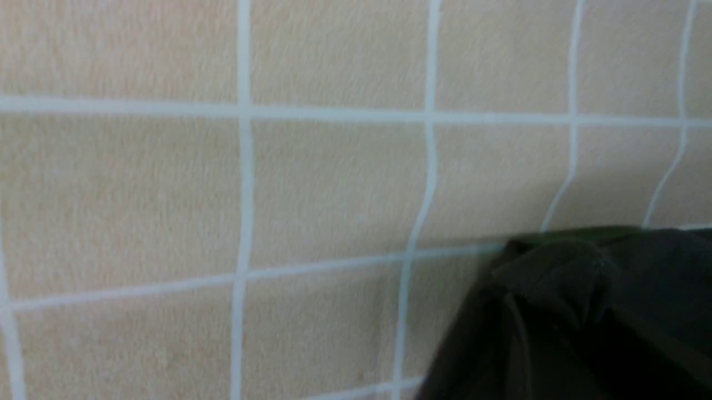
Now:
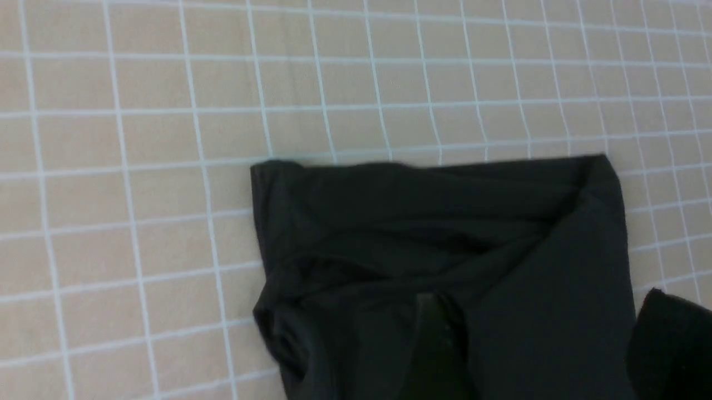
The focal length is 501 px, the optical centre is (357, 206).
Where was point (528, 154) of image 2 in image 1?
out of view
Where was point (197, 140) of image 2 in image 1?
[236, 40]
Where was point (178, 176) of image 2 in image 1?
[163, 151]
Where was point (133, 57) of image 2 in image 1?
out of view
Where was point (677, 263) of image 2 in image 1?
out of view
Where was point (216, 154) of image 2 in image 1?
[285, 92]
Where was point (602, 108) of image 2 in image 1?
out of view
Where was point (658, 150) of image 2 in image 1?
out of view
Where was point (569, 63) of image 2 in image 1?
out of view
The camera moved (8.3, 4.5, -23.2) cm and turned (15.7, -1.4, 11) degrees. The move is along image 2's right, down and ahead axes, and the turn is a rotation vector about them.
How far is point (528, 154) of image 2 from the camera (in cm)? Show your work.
In image 1: out of view, so can't triangulate
Depth by eye ≈ 45.4 cm
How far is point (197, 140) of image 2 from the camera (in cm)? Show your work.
In image 1: (236, 40)
Lens distortion: small
Without the rotation = (236, 40) rotated by (-15.7, 1.4, -11) degrees = (239, 206)
Disparity in y = 206 − 140 = 66 px
Pixels from centre = 206 − 206 = 0 px
Depth = (focal length × move down − pixels from centre × move ahead) / disparity = (501 × 4.5 − 0 × (-23.2)) / 66 = (2254.5 − 0) / 66 = 2254.5 / 66 = 34.2 cm
